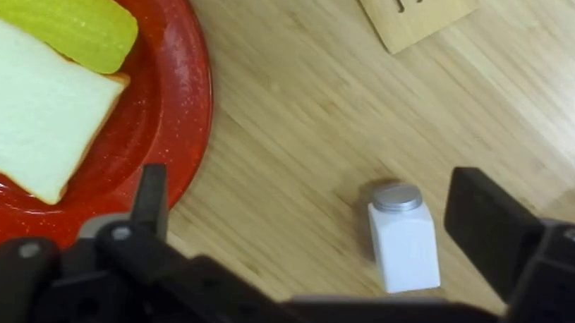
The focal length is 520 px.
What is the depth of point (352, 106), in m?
0.342
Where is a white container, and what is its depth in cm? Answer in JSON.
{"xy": [404, 243], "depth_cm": 33.5}
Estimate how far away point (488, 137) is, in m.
0.341
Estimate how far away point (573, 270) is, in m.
0.096
